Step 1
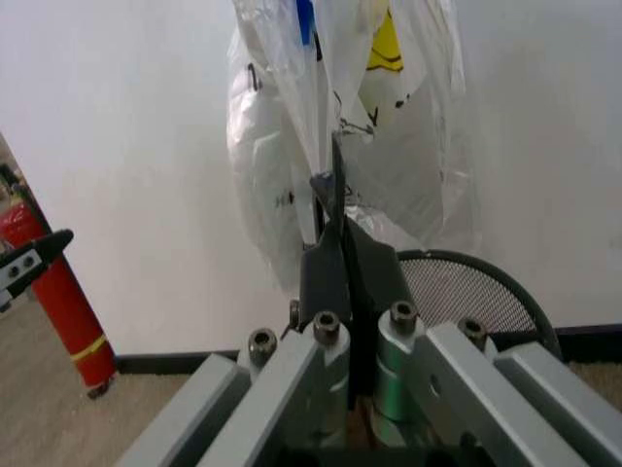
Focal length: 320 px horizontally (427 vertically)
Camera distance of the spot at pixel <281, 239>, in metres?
About 0.479 metres
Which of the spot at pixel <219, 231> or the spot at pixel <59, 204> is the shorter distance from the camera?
The spot at pixel <219, 231>
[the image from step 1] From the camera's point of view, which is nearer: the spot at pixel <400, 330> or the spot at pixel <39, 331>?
The spot at pixel <400, 330>
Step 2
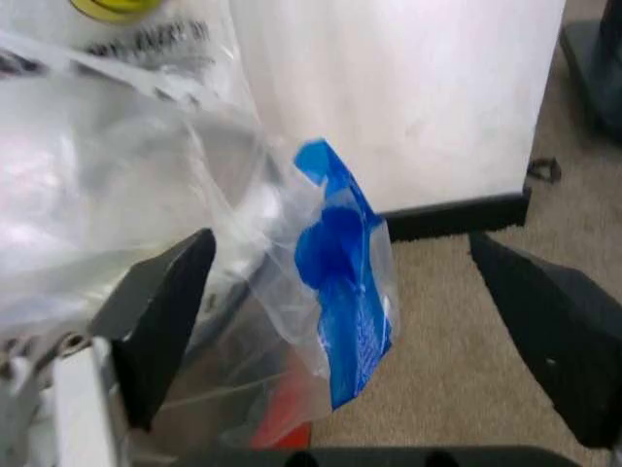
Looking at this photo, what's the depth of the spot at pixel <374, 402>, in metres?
About 0.392 metres
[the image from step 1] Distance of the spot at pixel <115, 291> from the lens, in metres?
About 0.787 metres
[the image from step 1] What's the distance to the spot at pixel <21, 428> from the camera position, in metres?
About 0.860 metres
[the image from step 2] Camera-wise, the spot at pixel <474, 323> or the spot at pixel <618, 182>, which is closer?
The spot at pixel <474, 323>
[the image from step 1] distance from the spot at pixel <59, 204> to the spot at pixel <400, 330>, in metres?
About 0.899 metres
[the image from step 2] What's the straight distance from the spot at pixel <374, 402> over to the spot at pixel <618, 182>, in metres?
About 0.546 metres
